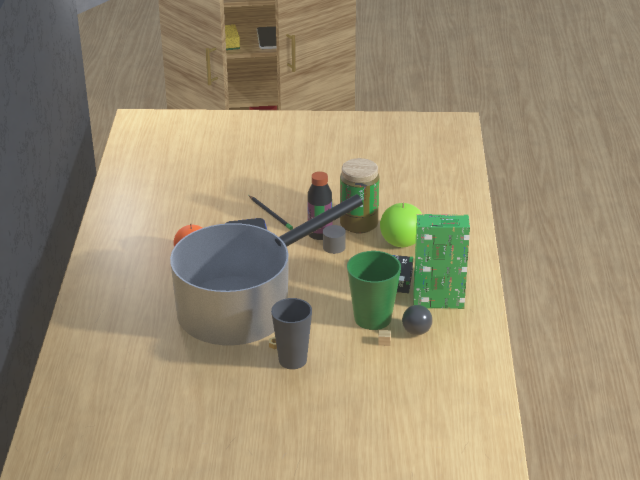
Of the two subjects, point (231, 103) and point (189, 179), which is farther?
point (231, 103)

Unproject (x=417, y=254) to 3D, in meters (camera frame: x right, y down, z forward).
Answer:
(0.165, 0.025, 2.249)

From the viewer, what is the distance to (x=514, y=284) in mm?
3639

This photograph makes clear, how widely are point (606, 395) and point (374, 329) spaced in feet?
3.909

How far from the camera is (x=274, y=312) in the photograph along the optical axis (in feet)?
7.066

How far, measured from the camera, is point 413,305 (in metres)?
2.243

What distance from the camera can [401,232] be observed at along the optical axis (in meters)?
2.419

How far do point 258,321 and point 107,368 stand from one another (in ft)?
0.855

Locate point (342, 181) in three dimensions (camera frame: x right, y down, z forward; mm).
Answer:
(42, -108, 2455)

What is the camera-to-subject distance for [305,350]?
2.170m

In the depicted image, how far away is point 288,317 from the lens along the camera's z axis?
2.183 m

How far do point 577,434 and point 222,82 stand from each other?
143.8cm

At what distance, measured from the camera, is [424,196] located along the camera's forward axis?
8.561ft

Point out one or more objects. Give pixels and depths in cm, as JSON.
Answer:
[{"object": "bottle", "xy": [318, 200], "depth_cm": 243.8}, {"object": "pot", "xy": [237, 269], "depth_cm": 238.1}]

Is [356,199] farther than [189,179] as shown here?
No

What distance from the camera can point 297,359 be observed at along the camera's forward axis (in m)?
2.170

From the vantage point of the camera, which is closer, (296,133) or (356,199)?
(356,199)

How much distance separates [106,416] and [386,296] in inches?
19.70
